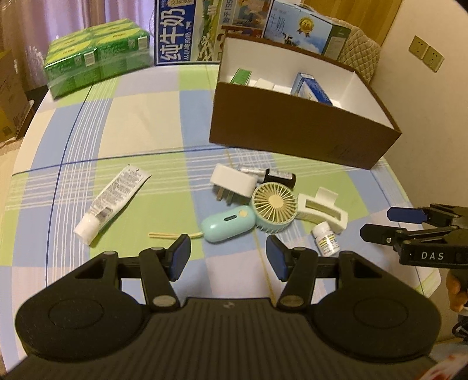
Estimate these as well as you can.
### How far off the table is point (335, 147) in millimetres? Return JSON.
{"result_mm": 42}

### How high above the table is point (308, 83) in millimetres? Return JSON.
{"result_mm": 68}

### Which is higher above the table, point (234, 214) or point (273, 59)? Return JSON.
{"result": "point (273, 59)"}

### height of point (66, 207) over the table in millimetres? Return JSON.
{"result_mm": 0}

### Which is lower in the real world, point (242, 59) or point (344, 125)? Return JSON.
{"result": "point (242, 59)"}

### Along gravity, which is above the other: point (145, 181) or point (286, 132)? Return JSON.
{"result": "point (286, 132)"}

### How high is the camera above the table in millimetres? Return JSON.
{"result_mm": 263}

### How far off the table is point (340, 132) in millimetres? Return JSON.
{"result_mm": 77}

